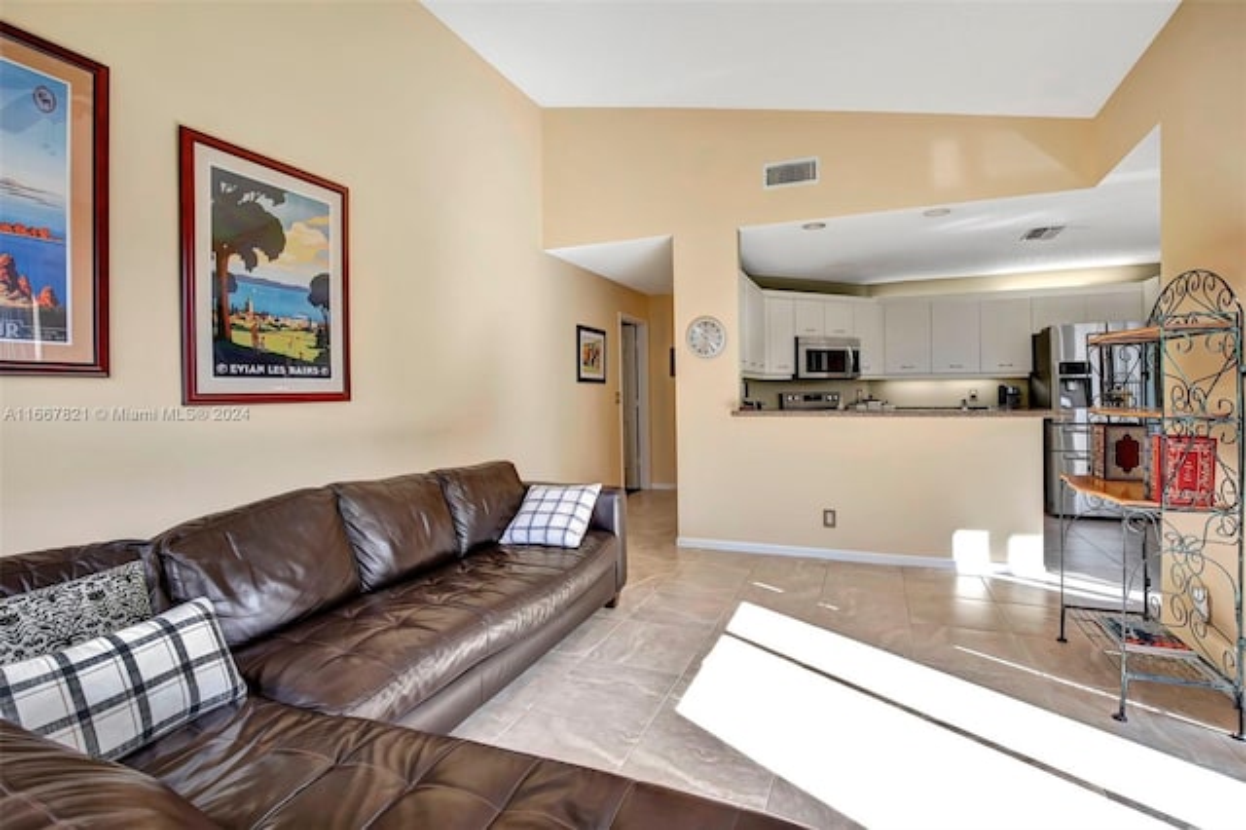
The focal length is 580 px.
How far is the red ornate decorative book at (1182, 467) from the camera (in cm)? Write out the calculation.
Edges: (1181, 434), (1181, 508)
Actual size ≈ 25.5 cm
Apparent size = 508 − 434 = 74 px
Depth = focal length × actual size / apparent size = 580 × 25.5 / 74 = 199.9 cm
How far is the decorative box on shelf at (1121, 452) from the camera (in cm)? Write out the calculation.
Edges: (1090, 451), (1145, 451)
Actual size ≈ 23.3 cm
Apparent size = 1145 − 1090 = 55 px
Depth = focal length × actual size / apparent size = 580 × 23.3 / 55 = 245.7 cm
